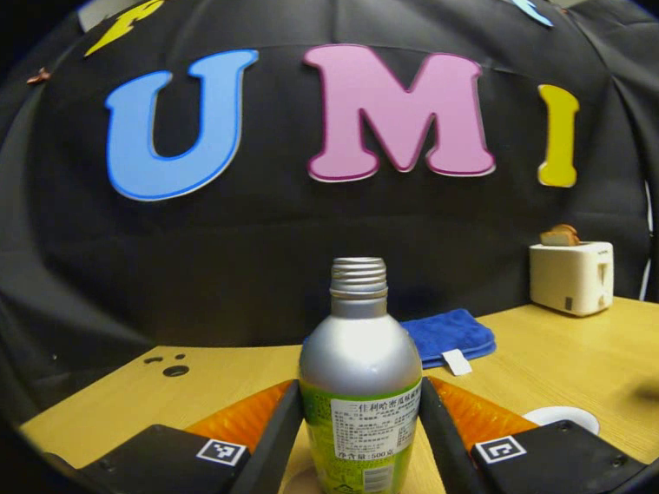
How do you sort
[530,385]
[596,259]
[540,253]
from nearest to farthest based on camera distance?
[530,385] → [596,259] → [540,253]

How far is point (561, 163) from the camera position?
0.44 meters

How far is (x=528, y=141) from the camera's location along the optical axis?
1.437 ft

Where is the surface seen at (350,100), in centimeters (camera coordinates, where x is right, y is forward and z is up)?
(2.9, 41.7, 28.8)

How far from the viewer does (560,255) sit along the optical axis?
0.42 meters

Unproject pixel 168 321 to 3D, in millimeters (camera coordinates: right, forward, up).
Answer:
(-335, 485, -169)

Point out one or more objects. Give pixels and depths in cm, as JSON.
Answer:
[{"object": "bottle", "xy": [360, 394], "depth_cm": 9.9}]

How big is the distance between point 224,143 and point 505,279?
62.8 centimetres

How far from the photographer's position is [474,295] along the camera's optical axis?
1.649 ft

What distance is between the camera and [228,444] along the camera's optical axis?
6.7 cm

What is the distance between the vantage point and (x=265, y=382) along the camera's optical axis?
1.223 feet

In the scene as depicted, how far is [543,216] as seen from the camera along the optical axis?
47.6 centimetres

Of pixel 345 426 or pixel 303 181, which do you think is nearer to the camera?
pixel 345 426

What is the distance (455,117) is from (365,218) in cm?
27.7

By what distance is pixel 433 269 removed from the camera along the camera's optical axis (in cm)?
48.2

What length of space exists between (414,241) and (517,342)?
0.28m

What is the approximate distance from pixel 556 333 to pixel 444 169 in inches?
15.79

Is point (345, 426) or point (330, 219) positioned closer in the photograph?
point (345, 426)
